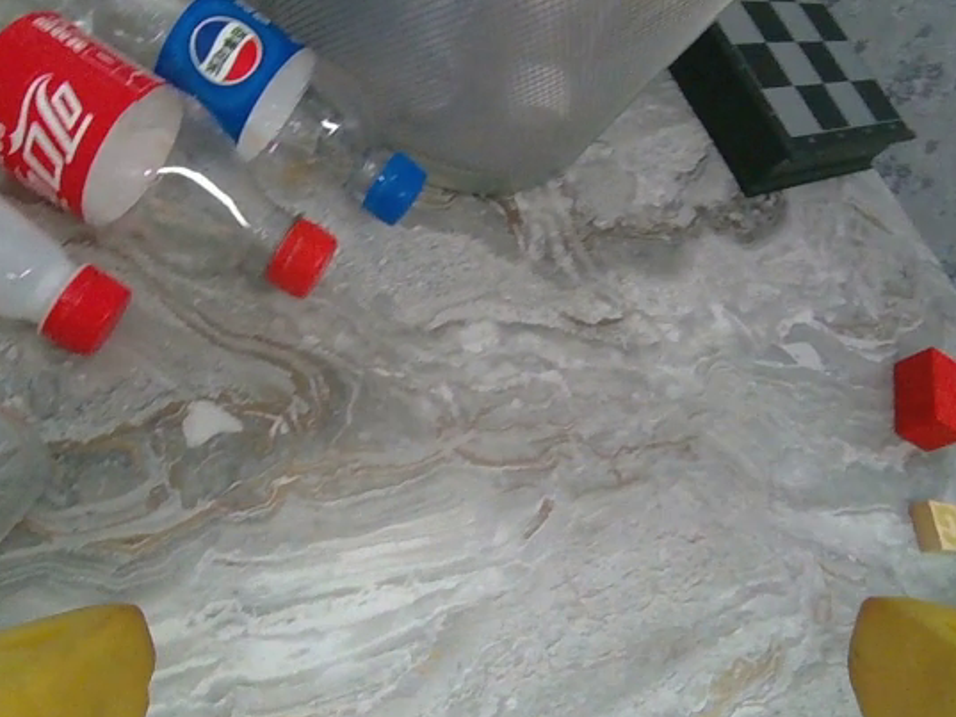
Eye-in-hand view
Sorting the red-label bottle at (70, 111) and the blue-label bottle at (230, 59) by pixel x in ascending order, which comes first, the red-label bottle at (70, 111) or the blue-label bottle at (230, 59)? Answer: The red-label bottle.
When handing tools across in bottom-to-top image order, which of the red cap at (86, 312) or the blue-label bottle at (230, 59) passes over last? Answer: The blue-label bottle.
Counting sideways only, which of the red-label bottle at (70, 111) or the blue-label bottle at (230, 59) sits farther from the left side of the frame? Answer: The blue-label bottle.
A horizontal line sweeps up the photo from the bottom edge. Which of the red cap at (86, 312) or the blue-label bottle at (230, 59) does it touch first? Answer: The red cap.
